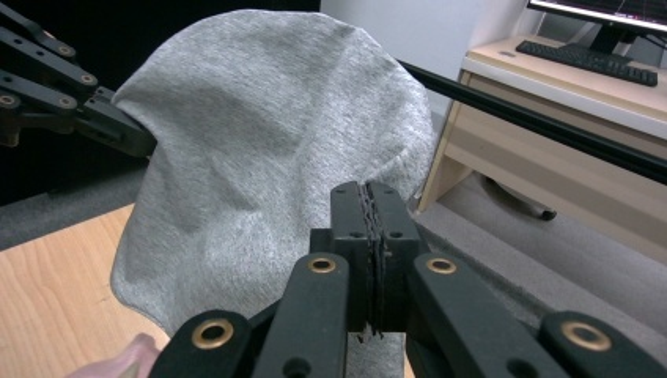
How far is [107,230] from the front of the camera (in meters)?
0.54

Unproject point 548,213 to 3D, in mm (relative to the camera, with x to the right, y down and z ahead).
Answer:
(1018, 117, 1605)

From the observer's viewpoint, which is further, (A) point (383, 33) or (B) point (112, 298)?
(A) point (383, 33)

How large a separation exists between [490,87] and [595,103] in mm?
306

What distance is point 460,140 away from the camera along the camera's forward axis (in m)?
1.34

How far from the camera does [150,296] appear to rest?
0.660ft

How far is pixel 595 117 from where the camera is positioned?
0.98 meters

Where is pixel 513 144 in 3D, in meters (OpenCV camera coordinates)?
(0.636, -0.157, 1.196)

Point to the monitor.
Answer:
(604, 13)

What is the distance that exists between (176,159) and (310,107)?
0.08 meters

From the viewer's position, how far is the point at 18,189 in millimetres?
1196

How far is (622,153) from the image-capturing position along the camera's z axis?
0.72m

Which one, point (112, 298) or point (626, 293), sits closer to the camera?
point (112, 298)

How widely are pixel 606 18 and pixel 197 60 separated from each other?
1.52 m

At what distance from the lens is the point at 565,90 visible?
100.2cm

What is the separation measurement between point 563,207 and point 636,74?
47.4 cm

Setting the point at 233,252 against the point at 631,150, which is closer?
the point at 233,252

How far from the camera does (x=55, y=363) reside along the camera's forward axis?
1.242 ft
